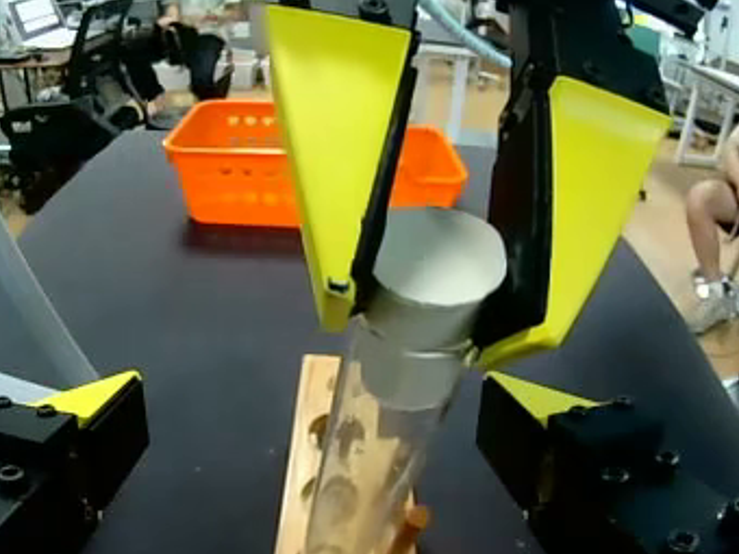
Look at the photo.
the point at (183, 331) range from camera ... 13.0 in.
depth reading for the point at (251, 44) ... 131.1 in.
the point at (311, 51) distance to camera ... 2.9 in.
